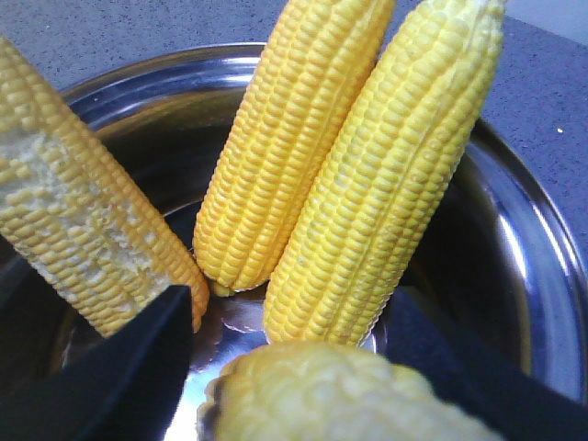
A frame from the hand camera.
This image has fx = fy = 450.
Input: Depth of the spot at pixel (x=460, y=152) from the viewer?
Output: 172 millimetres
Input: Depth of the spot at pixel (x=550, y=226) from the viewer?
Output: 164 millimetres
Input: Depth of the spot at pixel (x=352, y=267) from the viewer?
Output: 175 millimetres
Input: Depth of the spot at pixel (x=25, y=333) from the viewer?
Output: 197 millimetres
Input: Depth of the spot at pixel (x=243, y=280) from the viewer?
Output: 211 millimetres
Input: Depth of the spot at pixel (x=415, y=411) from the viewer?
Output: 88 millimetres
